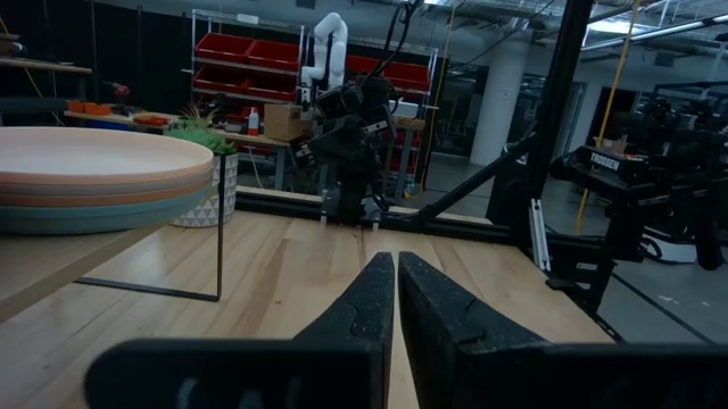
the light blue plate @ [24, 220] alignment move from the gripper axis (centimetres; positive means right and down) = (-22, 3)
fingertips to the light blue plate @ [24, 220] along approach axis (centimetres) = 11
